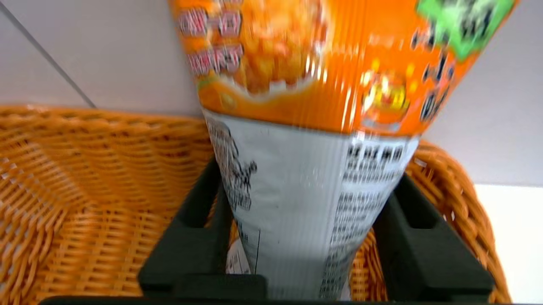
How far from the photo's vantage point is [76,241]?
19.7 cm

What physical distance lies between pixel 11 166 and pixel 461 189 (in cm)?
26.0

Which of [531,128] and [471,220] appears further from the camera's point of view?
[531,128]

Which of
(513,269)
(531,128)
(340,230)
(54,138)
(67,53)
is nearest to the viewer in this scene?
(340,230)

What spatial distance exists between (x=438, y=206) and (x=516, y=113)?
0.084 metres

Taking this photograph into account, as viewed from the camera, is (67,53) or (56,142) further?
(56,142)

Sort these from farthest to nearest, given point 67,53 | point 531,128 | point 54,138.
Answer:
point 531,128, point 54,138, point 67,53

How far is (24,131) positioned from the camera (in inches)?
6.17

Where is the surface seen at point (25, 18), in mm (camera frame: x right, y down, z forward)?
(-104, -58, 115)

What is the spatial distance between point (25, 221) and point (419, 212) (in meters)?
0.233

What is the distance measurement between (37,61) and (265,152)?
13.5 cm

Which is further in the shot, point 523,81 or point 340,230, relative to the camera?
point 523,81

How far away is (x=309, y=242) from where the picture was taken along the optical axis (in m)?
0.090

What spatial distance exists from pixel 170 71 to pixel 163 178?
2.98 inches

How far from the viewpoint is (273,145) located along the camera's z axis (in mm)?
78

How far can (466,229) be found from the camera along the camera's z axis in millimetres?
130

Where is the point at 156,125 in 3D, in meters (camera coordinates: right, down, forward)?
(-0.063, -0.017, 0.149)

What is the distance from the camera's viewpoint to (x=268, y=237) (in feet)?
0.307

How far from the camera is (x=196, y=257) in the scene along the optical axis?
8.0cm

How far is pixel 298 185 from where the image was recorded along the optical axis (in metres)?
0.081

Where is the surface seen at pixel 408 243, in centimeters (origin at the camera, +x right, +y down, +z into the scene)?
(4.1, 2.7, 8.4)

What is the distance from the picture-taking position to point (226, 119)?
0.078m

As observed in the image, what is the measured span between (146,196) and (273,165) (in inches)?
5.96
